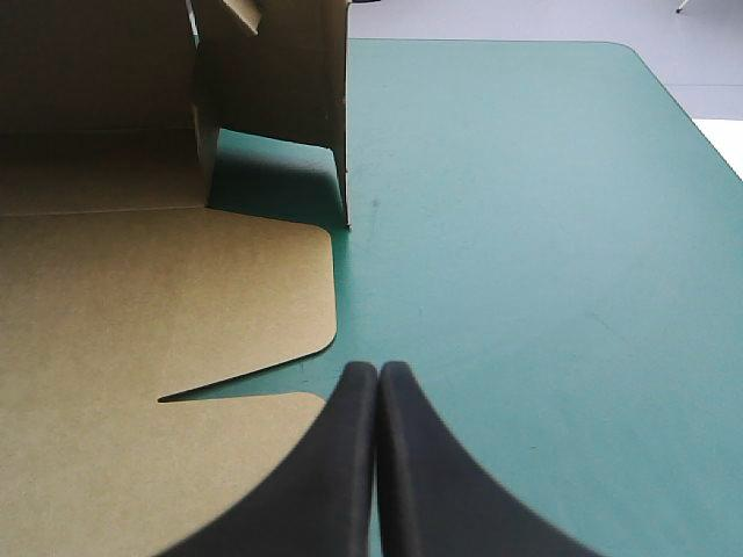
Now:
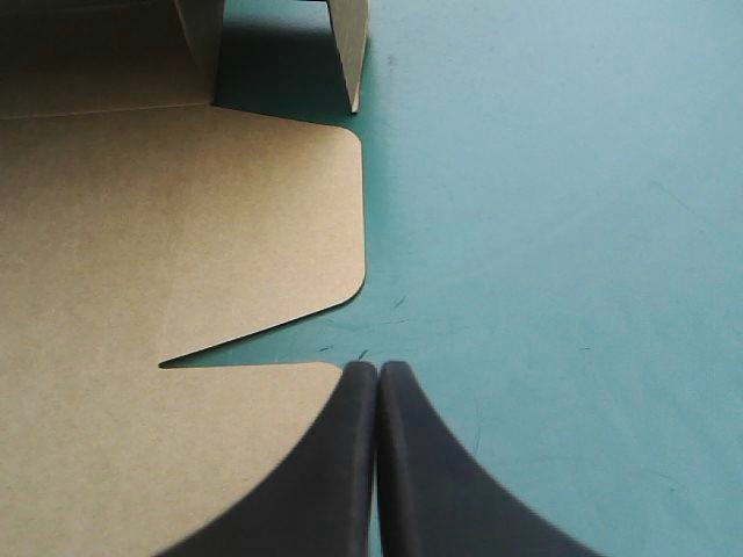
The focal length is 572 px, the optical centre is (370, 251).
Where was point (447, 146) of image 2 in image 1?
[416, 273]
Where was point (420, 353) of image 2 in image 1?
hidden
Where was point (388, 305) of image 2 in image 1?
hidden
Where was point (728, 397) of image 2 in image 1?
[654, 494]
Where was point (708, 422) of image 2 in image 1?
[638, 515]
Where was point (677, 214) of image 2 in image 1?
[607, 339]
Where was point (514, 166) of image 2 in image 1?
[472, 293]
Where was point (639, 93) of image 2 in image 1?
[574, 244]
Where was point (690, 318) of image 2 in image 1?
[620, 425]
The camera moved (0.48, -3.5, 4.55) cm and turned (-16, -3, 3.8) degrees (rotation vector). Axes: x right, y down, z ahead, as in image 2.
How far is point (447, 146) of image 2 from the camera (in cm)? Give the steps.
Same point in image 1: (416, 273)
Lens distortion: small
With the camera's turn undone = (416, 273) rotated by (16, 3, -3.8) degrees = (444, 106)
Parallax in y = 106 - 146 = -40 px
Pixels from centre = 106 - 251 = -145 px
Depth = (focal length * move down - pixels from centre * move ahead) / parallax = (572 * (-3.5) - (-145) * 4.55) / (-40) = (-2002 - (-659.75)) / (-40) = -1342.25 / (-40) = 33.6 cm
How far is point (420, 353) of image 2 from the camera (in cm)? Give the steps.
Same point in image 1: hidden, so can't triangulate
Estimated depth: about 26.6 cm
